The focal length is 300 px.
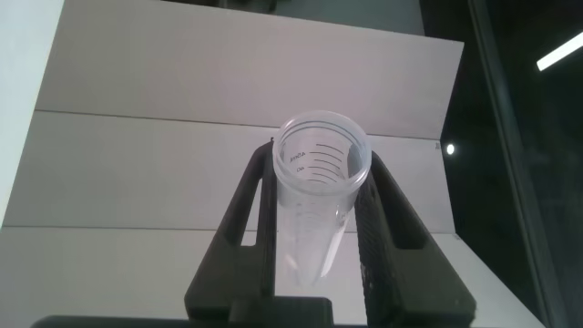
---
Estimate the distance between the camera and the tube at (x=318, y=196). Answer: 4.0 in
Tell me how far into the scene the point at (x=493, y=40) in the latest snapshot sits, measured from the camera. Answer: 118.0 in
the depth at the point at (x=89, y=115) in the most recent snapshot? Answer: 40.1 in
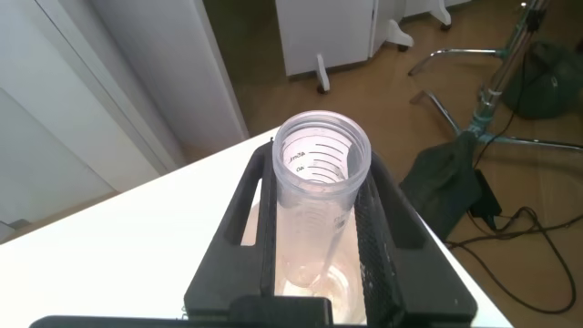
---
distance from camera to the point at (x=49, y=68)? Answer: 24.3 in
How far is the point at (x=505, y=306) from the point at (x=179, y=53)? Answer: 44.9 in
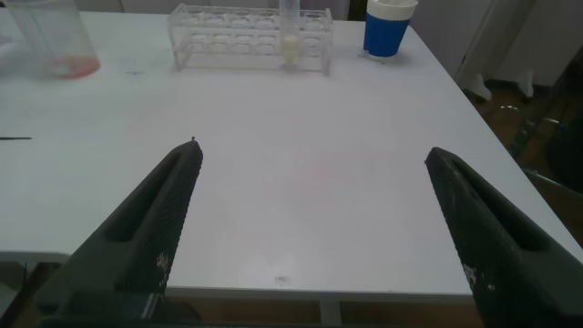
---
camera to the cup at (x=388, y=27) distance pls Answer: 18.2 in
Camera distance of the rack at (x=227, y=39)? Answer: 18.2 in
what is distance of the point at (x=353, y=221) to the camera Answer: 10.6 in
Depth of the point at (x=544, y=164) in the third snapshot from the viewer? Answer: 51.8 in
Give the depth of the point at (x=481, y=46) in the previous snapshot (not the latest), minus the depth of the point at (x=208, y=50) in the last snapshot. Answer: 36.2 in
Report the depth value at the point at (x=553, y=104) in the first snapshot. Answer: 102.2 in
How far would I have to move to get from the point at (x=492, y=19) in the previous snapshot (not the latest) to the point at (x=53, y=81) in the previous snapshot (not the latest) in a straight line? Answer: 73.5 in
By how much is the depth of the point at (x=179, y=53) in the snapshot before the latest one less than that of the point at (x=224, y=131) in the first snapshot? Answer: 11.3 in
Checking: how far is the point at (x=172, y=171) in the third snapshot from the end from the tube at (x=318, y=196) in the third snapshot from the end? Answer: 39.5 in
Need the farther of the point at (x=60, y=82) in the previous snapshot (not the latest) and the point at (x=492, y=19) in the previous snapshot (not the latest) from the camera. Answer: the point at (x=492, y=19) in the previous snapshot (not the latest)
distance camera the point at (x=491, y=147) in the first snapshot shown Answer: 110.2 in
